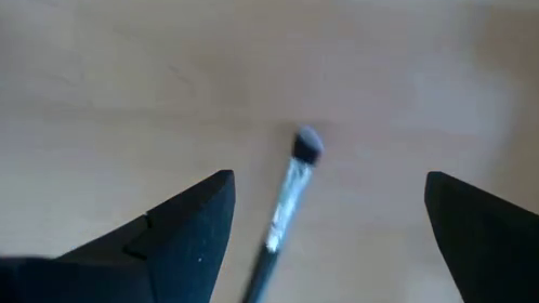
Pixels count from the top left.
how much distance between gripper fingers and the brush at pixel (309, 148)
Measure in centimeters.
approximately 2.7cm

